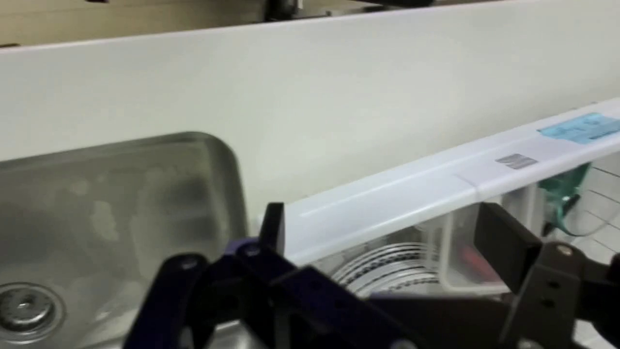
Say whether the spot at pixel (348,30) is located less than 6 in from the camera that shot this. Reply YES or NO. NO
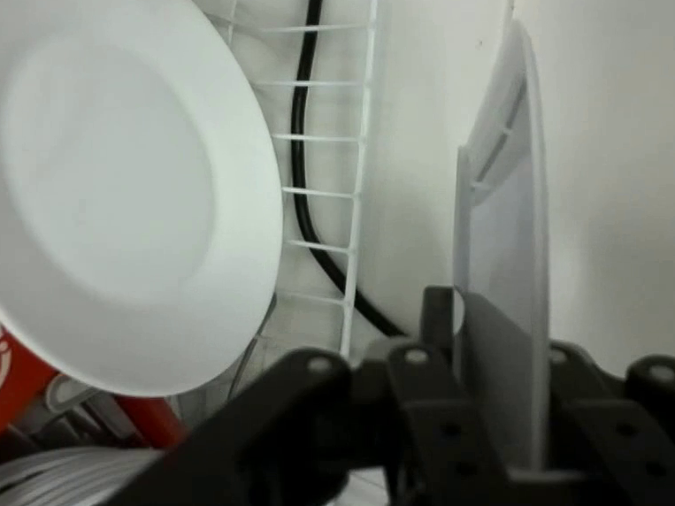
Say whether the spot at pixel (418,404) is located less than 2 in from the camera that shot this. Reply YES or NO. NO
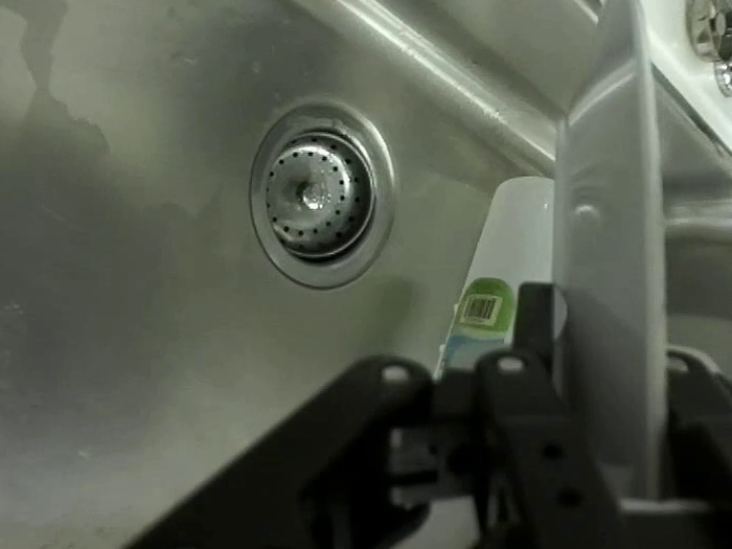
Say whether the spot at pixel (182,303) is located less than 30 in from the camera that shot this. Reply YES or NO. YES
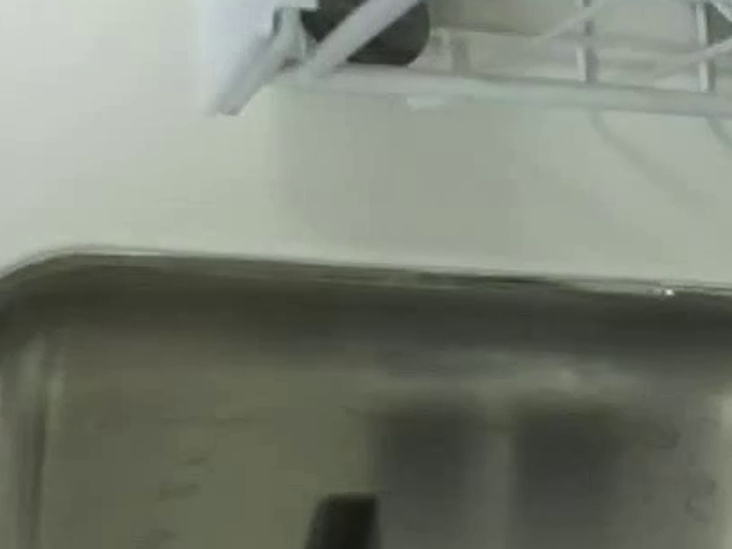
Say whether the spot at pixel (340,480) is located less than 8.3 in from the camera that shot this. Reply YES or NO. NO
